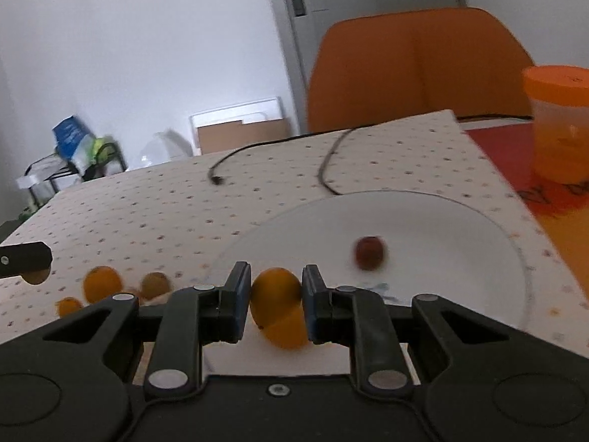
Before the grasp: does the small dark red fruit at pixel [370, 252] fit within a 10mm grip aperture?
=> No
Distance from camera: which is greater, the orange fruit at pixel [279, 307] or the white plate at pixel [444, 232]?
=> The white plate is further.
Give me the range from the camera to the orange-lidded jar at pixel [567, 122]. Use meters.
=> About 0.280m.
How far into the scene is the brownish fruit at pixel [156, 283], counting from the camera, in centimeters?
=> Its depth is about 29.1cm.
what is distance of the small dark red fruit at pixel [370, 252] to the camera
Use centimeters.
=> Close to 26.6cm.
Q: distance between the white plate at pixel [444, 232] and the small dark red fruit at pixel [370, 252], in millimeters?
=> 58mm or so.
